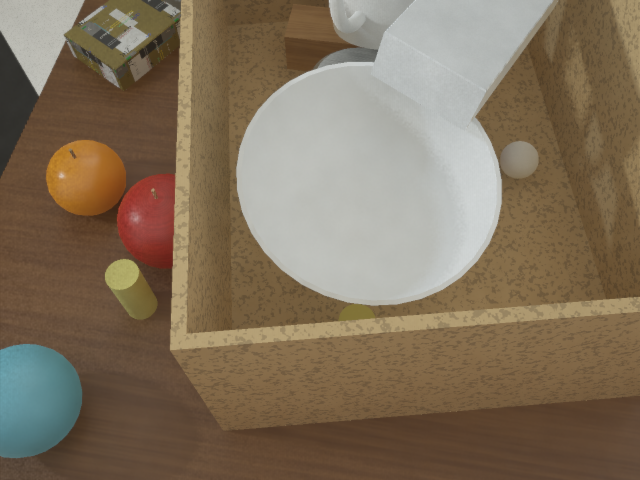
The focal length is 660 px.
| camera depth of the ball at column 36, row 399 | 41.0 cm. |
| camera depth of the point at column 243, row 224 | 54.0 cm. |
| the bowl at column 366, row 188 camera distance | 43.6 cm. |
